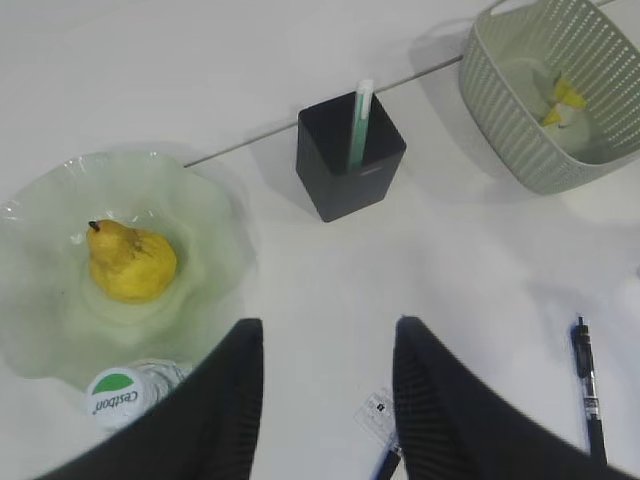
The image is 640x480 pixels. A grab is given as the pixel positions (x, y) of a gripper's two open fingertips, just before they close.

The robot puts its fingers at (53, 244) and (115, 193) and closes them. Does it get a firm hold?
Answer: No

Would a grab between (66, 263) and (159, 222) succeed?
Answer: Yes

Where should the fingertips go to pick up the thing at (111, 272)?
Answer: [[81, 272], [144, 220]]

